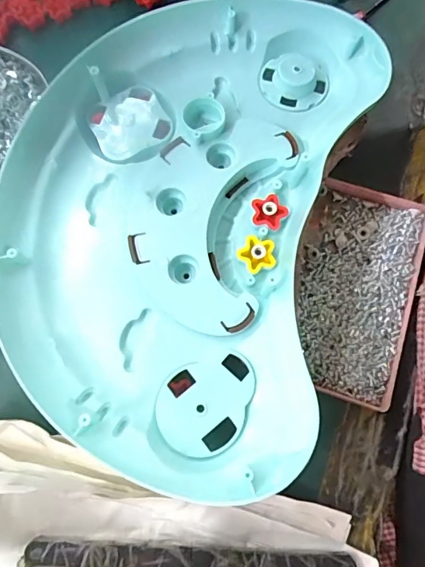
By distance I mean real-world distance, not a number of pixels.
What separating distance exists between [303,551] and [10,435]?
200 millimetres

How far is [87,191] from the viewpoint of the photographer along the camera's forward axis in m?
0.30

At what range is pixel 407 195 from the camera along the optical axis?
14.02 inches

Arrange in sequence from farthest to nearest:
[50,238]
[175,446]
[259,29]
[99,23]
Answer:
1. [99,23]
2. [259,29]
3. [50,238]
4. [175,446]

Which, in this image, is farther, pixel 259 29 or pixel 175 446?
pixel 259 29

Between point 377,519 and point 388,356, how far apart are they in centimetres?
10.5

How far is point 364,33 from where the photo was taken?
306 millimetres

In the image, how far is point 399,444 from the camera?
0.979 feet

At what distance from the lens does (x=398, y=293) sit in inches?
12.48

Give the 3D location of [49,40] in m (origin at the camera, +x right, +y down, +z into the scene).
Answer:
(-0.149, -0.222, 0.389)

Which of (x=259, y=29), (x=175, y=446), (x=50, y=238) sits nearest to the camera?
(x=175, y=446)

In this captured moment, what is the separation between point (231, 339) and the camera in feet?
0.91

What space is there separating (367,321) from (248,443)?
0.409 ft

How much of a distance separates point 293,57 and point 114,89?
13.8 cm

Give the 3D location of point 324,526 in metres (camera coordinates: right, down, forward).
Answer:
(0.072, 0.156, 0.285)

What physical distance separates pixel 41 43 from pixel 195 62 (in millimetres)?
165

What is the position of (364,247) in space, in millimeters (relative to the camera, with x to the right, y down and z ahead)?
(118, -28, 334)

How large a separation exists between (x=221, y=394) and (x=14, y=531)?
0.506ft

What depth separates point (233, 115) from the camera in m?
0.32

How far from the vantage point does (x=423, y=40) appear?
1.329 ft

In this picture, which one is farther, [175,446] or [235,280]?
[235,280]

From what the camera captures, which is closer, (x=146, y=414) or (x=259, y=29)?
(x=146, y=414)

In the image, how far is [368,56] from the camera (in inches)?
12.33
